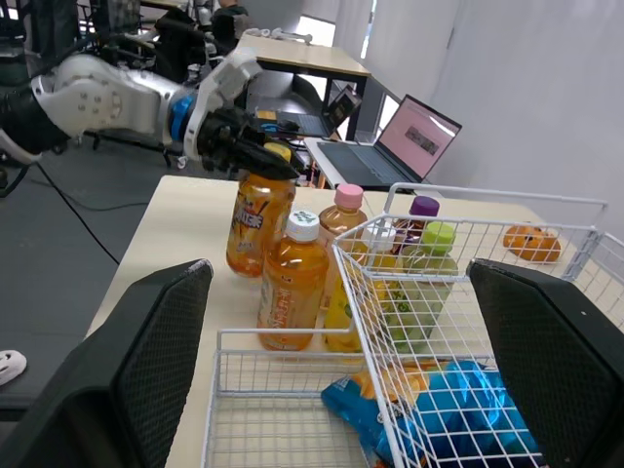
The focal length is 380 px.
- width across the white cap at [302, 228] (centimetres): 3.2
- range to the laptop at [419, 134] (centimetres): 113.6
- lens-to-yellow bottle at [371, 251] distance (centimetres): 34.5
